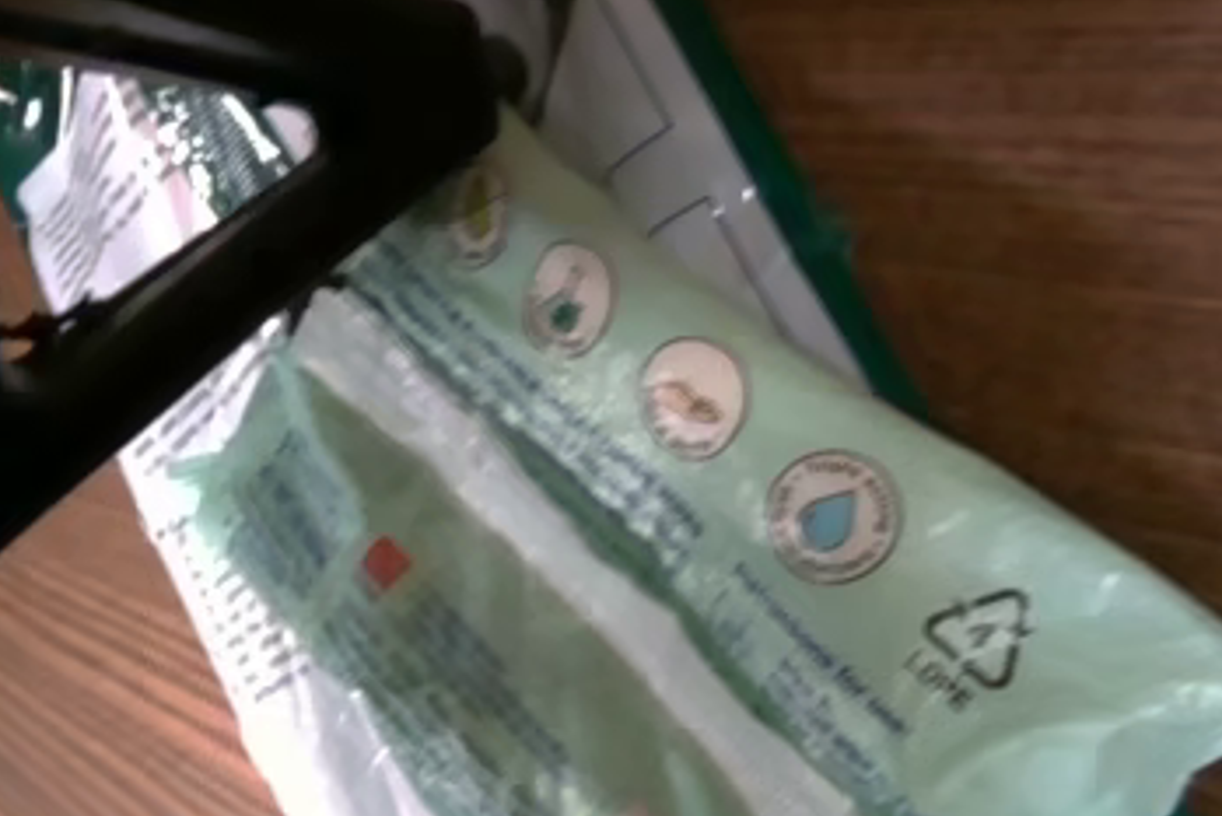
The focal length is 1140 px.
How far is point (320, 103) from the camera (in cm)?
12.4
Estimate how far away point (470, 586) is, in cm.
15.6
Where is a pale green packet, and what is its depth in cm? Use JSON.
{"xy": [957, 646], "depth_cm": 12.0}
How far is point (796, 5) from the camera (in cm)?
13.0
